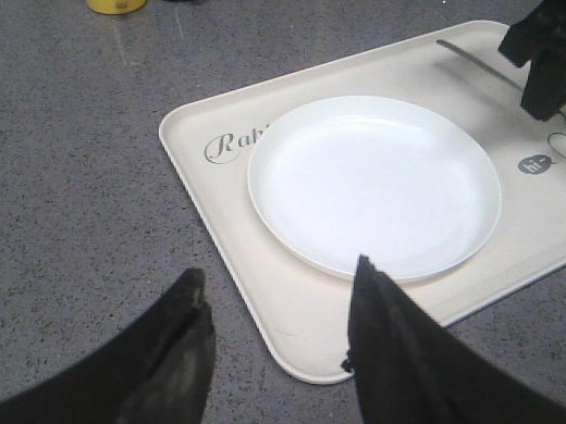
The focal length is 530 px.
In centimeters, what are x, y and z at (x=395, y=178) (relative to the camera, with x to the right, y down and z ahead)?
(8.7, -2.6, 41.1)

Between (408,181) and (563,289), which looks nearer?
(563,289)

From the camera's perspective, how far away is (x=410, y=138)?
0.441 metres

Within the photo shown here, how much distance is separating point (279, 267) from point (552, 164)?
23.8 centimetres

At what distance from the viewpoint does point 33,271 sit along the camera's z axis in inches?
14.11

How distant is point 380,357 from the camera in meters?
0.101

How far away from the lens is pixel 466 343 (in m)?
0.329

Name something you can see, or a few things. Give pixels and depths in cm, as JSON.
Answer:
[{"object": "countertop", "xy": [47, 164], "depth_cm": 42.3}]

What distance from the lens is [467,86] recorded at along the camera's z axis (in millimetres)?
491

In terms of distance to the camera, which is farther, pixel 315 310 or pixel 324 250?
pixel 324 250

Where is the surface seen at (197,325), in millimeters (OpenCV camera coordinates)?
(-16, 22, 104)

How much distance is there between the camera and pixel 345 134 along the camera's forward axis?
1.455 feet

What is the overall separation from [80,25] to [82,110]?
146mm

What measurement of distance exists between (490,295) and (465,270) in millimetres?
23

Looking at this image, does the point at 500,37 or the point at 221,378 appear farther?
the point at 500,37

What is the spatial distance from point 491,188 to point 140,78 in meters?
0.323

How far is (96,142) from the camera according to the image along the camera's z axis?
0.439m

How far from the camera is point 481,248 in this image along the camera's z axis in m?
0.373
